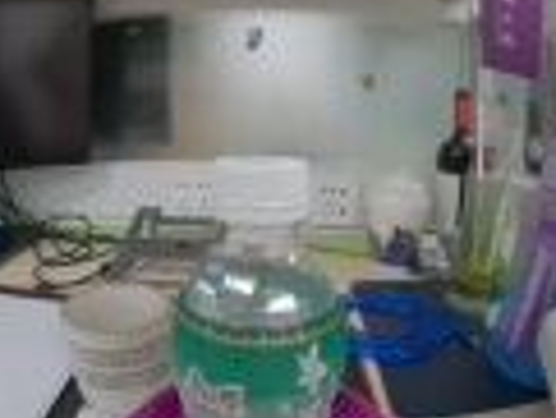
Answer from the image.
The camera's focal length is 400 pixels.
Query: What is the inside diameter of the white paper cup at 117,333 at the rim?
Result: 8.0cm
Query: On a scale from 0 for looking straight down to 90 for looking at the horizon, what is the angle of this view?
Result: 76 deg
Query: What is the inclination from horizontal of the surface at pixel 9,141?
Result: 89 deg
